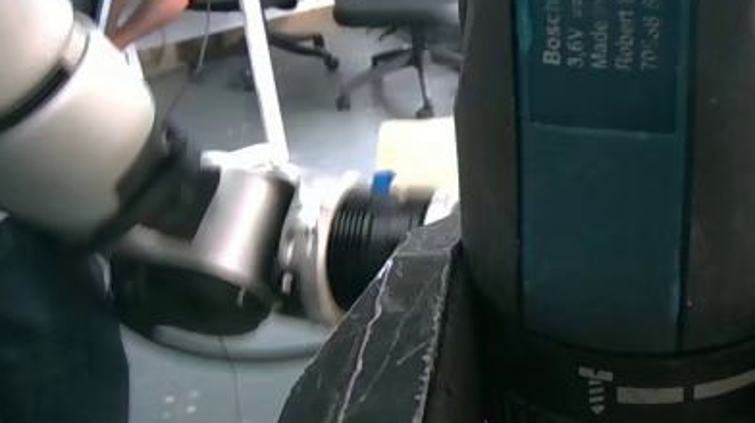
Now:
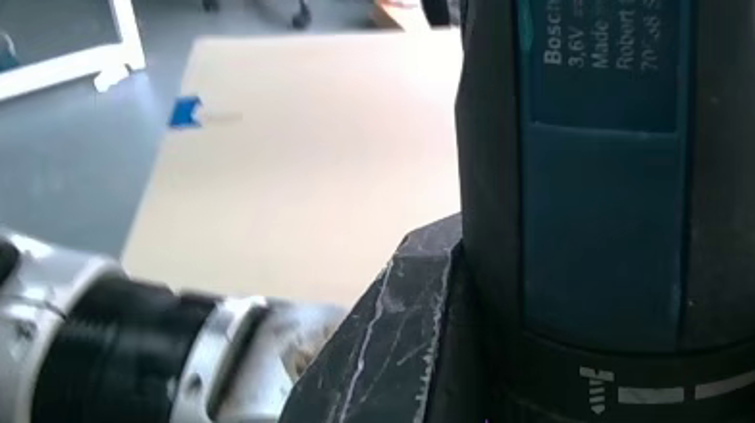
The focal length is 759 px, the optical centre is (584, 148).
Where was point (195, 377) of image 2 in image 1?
hidden
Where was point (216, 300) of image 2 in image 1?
hidden
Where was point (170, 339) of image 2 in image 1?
hidden
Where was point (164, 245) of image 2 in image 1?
hidden
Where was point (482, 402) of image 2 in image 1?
on the gripper
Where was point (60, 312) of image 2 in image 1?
hidden
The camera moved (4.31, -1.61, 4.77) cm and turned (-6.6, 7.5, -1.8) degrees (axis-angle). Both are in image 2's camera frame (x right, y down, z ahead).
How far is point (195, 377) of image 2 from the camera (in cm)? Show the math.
In image 1: hidden, so can't triangulate
Depth: about 21.5 cm
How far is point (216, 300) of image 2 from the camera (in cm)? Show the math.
In image 1: hidden, so can't triangulate
Depth: about 24.1 cm
